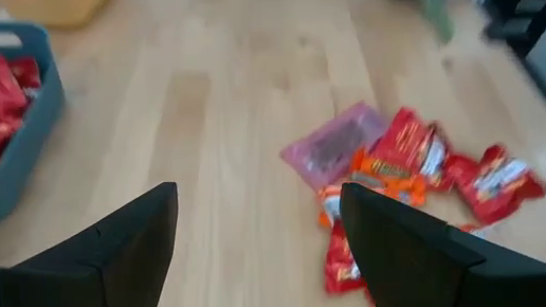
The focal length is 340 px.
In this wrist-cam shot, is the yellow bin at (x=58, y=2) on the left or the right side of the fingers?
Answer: left
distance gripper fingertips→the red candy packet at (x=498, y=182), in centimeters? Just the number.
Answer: 28.7
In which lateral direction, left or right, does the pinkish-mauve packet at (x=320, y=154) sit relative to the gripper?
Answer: right
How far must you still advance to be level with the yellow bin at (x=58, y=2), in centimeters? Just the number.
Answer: 36.6
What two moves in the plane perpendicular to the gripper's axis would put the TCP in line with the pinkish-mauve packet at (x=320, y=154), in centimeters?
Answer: right 7.2; down 7.3
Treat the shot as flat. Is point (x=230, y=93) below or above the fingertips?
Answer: above
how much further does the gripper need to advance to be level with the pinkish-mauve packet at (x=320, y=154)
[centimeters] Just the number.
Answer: 21.3
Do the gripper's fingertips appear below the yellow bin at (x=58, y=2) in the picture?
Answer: yes
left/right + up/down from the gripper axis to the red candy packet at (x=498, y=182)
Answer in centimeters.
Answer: right 21.8; down 8.1
